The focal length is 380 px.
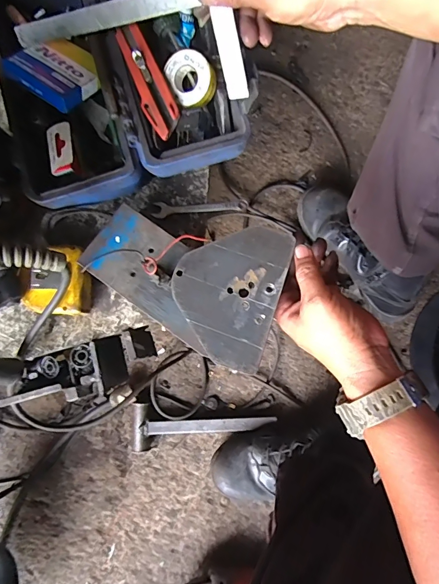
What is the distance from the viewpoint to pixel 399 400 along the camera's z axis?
0.31 meters

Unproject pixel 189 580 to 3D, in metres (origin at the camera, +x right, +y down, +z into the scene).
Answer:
(-0.049, 0.484, 0.684)

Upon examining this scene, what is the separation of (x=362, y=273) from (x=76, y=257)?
441 millimetres

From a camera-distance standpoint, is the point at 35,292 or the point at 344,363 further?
the point at 35,292

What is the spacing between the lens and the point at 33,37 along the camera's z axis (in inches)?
15.23

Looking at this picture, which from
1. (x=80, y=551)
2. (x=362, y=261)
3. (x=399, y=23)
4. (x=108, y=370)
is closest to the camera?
(x=399, y=23)

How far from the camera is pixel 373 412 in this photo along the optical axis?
314 mm

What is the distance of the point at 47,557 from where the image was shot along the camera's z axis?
712 millimetres

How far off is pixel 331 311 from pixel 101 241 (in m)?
0.24

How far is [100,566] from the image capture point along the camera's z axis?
706mm

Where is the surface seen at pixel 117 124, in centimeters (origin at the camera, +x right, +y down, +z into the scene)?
(-10.4, -17.2, 38.5)

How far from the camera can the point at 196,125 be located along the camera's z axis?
378mm

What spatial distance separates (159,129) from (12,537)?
74.3 cm

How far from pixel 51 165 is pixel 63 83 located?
0.271 feet

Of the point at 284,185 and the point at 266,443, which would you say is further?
the point at 284,185

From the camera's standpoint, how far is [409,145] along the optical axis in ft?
1.47

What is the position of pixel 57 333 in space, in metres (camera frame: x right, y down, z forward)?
(-0.181, 0.045, 0.441)

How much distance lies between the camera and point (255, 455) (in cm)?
65.1

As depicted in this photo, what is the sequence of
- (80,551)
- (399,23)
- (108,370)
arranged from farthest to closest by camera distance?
(80,551) → (108,370) → (399,23)

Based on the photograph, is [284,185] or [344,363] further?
[284,185]

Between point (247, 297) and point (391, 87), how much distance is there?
65.0 centimetres

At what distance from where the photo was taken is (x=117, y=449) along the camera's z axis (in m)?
0.73

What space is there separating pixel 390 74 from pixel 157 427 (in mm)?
816
